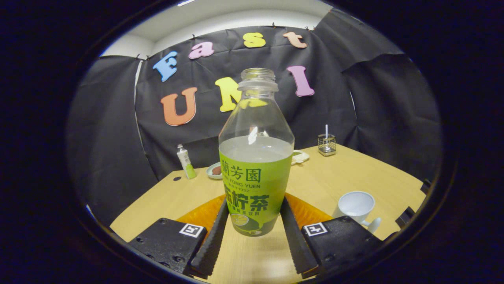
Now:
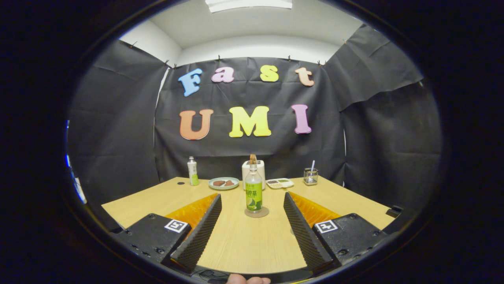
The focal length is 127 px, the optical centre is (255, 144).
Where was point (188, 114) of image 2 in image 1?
[169, 99]
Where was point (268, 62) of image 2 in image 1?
[250, 31]
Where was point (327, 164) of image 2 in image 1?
[338, 128]
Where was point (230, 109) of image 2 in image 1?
[216, 82]
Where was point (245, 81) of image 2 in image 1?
[228, 51]
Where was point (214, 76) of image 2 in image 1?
[191, 53]
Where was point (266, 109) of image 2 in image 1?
[258, 74]
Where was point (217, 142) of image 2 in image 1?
[208, 121]
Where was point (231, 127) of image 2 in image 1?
[221, 101]
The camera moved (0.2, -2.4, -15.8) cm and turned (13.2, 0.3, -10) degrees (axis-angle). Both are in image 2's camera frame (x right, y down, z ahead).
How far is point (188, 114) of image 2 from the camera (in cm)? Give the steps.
In image 1: (169, 99)
Lens distortion: too large to triangulate
Depth ≈ 98.3 cm
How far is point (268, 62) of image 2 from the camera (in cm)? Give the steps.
In image 1: (250, 31)
Lens distortion: too large to triangulate
Depth ≈ 106.6 cm
